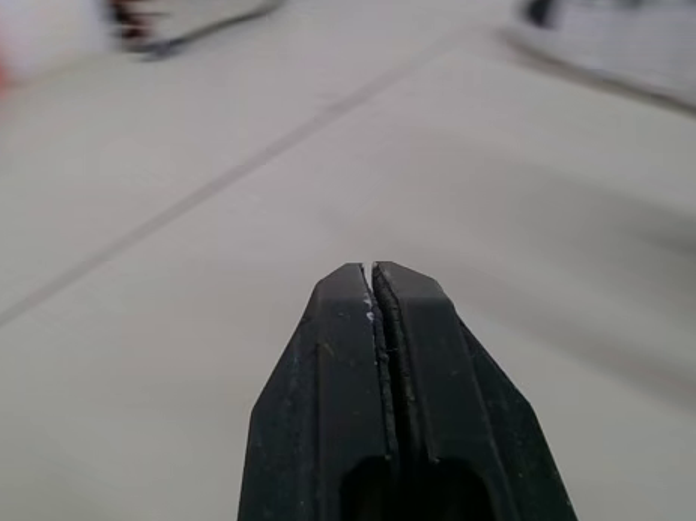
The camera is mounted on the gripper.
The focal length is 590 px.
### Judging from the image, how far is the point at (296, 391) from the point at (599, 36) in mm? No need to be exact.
It comes to 377 millimeters.

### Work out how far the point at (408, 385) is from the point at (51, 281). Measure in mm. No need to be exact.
Close to 201 millimeters.

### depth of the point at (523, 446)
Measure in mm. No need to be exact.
Looks like 64 millimeters.

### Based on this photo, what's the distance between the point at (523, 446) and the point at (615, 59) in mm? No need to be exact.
Straight line: 366 millimeters.

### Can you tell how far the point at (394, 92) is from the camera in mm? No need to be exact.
Roughly 364 millimeters from the viewpoint.

